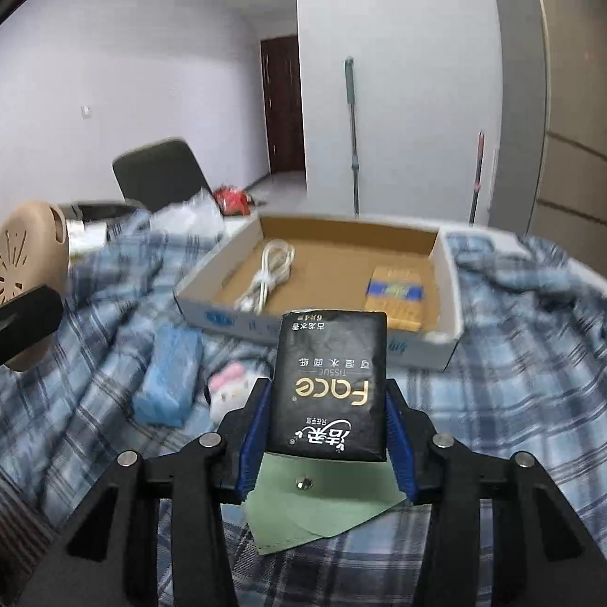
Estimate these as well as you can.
### narrower than 95 millimetres, the black tissue pack? Yes or no?
Yes

### Next, the distance between the black tissue pack seen at <329, 370> and the cardboard tray seen at <337, 253>. (in mm) Digits only.
256

### Along the viewing direction, how far away is the black tissue pack in mm? Digits only.
109

